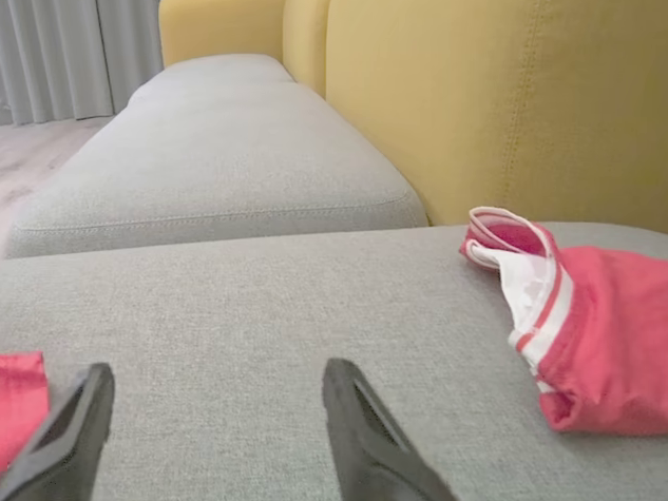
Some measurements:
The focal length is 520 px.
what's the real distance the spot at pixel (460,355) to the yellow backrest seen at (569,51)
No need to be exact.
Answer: 401 millimetres
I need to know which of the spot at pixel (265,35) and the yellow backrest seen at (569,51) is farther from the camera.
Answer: The spot at pixel (265,35)
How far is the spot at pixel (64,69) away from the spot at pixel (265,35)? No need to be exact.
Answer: 1611 millimetres
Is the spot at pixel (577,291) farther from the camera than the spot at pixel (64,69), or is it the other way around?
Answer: The spot at pixel (64,69)
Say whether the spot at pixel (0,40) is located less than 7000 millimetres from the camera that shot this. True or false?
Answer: True
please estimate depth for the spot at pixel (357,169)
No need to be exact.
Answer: 750 millimetres
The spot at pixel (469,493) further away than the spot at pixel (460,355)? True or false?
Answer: False
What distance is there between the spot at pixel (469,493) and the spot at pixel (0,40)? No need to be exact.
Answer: 4067 millimetres
